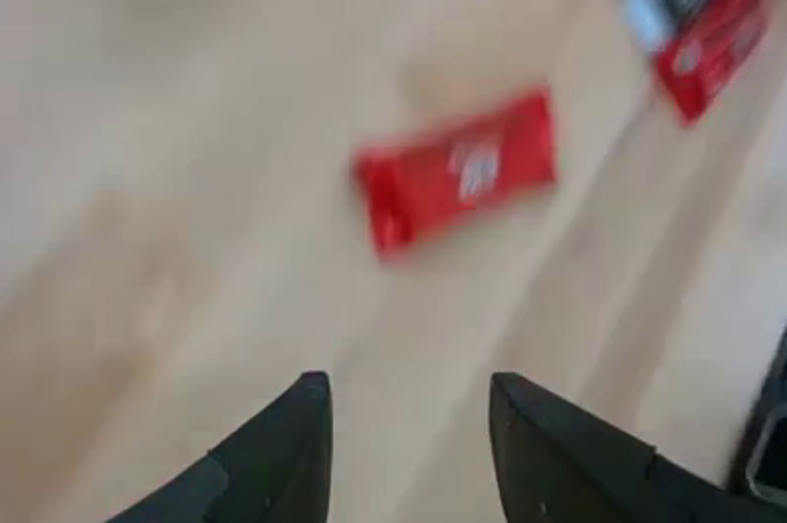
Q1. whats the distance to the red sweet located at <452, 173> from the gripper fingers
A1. about 12.5 cm

